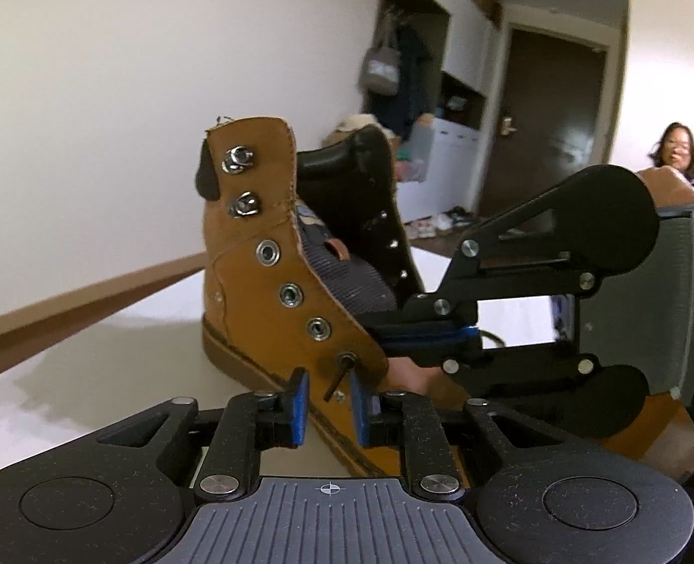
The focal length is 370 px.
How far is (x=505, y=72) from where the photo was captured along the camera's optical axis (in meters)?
2.948

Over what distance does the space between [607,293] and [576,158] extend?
3.602 m

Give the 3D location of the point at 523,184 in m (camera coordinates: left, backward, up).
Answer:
(-1.705, -3.226, 0.941)

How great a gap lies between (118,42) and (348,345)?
1.444m

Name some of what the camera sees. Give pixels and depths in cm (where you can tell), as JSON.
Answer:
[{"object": "lowest eyelet", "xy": [345, 360], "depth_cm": 16.9}, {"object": "tan boot", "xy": [258, 315], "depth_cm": 18.1}, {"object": "white table", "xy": [52, 380], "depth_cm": 20.1}, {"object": "person", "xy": [676, 149]}]

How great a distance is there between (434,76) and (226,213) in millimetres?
2545

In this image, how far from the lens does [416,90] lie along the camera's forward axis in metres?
2.215

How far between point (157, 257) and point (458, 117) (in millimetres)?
2858

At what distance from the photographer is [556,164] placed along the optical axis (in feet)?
9.794

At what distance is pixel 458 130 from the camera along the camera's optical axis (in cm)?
270.0

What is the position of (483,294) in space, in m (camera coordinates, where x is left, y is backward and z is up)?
(-0.054, -0.140, -0.005)

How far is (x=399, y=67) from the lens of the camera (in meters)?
2.130

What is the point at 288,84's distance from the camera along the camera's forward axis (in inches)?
66.16

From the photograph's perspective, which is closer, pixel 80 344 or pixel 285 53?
pixel 80 344

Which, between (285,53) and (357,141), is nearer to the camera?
(357,141)

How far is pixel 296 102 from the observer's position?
1.776 metres

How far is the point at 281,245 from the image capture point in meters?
0.160

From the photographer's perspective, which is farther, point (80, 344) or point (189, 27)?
point (189, 27)
